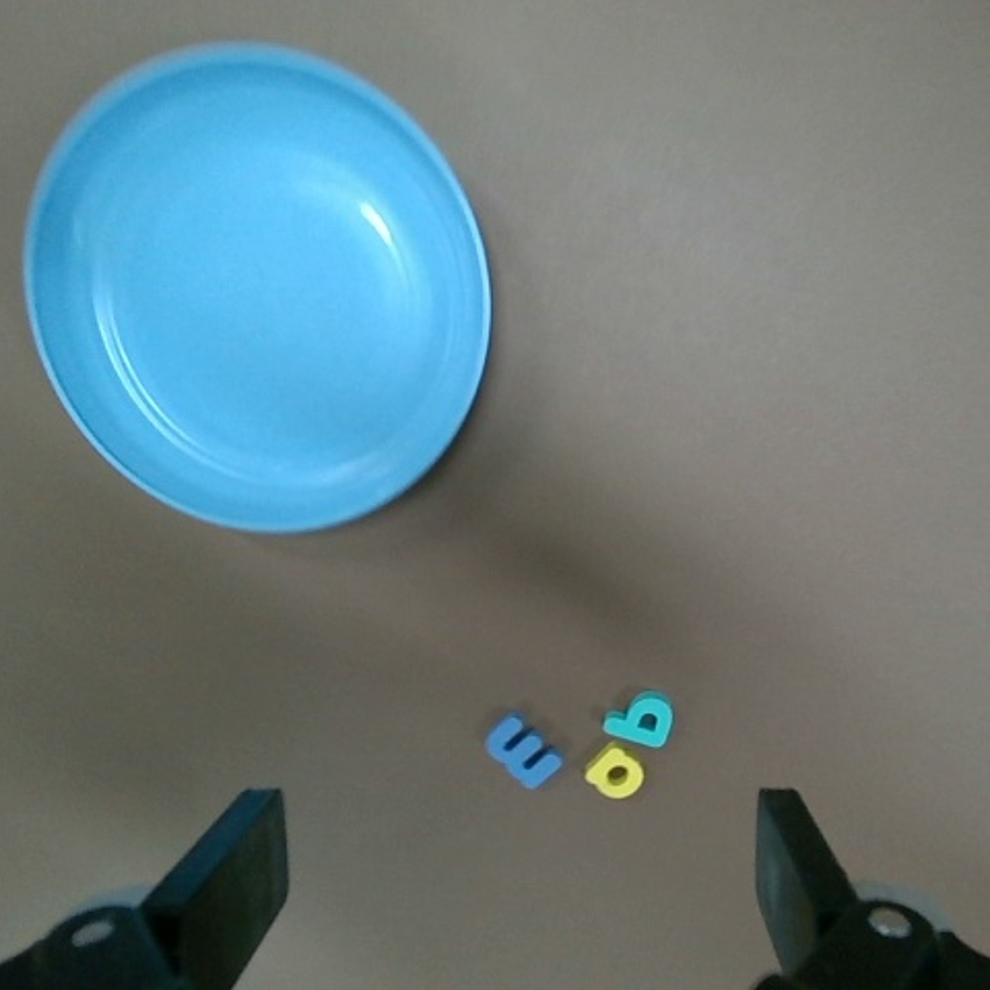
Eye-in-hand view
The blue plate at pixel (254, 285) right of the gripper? nope
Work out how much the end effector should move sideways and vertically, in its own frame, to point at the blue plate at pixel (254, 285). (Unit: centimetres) 13.1 cm to the left; 14.2 cm up.
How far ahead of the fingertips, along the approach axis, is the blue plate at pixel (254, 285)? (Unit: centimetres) About 20.2 cm.
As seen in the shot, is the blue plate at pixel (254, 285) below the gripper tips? Nope.
